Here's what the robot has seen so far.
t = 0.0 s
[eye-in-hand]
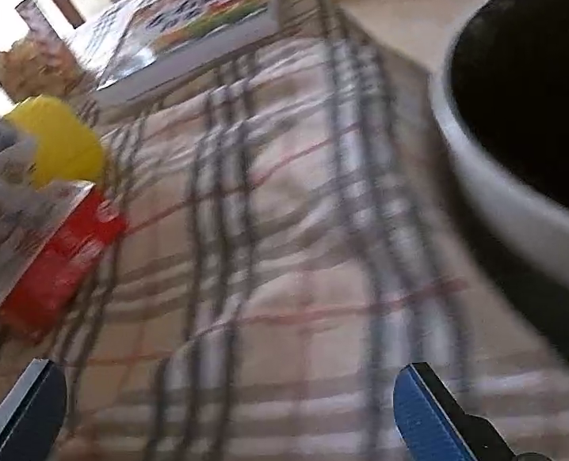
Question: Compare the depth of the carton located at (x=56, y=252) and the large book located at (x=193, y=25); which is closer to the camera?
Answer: The carton is closest.

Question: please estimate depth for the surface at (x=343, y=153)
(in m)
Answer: The camera is 0.188 m from the surface at (x=343, y=153).

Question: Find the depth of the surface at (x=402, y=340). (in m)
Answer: Around 0.143 m.

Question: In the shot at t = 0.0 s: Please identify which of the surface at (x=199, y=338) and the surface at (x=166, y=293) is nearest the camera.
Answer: Going with the surface at (x=199, y=338).

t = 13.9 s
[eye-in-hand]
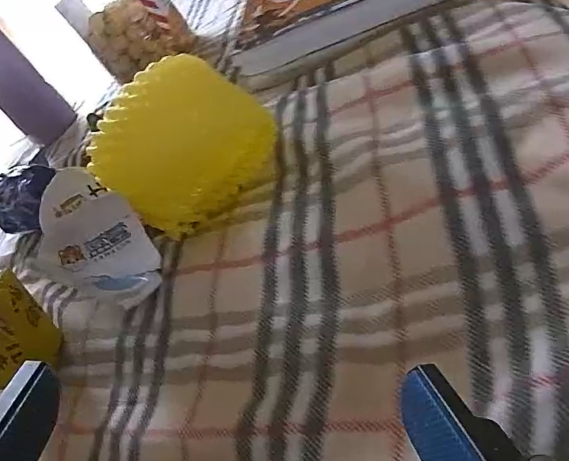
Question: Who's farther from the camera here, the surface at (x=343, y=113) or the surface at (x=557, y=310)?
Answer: I think the surface at (x=343, y=113).

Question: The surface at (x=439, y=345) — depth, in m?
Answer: About 0.148 m.

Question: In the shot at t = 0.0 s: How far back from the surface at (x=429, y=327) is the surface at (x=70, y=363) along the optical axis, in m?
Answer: Approximately 0.057 m.

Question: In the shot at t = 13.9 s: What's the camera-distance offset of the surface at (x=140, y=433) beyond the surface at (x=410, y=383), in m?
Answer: 0.072 m more distance.

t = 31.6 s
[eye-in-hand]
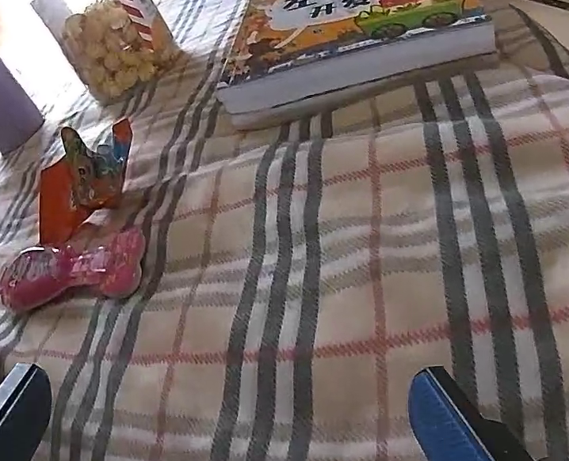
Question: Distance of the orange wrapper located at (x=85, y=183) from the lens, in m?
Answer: Approximately 0.262 m.

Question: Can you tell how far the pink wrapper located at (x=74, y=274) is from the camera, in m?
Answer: I'd say 0.233 m.

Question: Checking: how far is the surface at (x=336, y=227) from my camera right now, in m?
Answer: It's about 0.188 m away.

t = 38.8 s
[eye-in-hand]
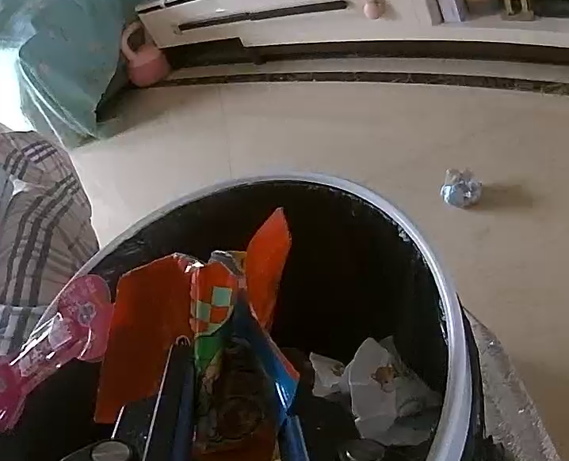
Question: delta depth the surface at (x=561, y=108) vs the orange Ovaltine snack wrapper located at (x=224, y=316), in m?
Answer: 0.798 m behind.

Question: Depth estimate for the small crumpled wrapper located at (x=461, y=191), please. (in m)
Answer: Its depth is about 0.830 m.

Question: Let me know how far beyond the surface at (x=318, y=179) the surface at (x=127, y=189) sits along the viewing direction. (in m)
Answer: 1.157 m behind.

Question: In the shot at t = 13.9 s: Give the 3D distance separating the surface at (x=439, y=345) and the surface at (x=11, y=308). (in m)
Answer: Straight line: 0.195 m.

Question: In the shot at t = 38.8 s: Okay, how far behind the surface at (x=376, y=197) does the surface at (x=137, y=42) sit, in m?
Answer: Depth difference is 1.587 m.

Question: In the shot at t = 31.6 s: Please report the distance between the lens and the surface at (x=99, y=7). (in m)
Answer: About 0.351 m from the camera.

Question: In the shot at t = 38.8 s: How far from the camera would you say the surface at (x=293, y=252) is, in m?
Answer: It's about 0.234 m away.

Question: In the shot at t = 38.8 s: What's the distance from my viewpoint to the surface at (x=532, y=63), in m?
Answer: That's 1.032 m.

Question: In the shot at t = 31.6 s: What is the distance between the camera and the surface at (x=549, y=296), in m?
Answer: The camera is 0.133 m from the surface at (x=549, y=296).

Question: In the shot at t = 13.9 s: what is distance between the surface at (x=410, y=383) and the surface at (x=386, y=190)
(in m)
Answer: roughly 0.098 m

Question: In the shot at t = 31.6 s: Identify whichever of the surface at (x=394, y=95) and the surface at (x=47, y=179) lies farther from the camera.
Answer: Probably the surface at (x=47, y=179).

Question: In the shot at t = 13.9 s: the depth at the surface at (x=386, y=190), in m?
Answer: Close to 0.191 m.

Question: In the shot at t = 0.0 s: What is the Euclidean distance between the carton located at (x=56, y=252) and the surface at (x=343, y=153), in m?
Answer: Just about 0.146 m.

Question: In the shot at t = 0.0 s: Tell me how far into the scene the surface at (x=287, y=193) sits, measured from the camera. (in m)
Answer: The camera is 0.205 m from the surface at (x=287, y=193).

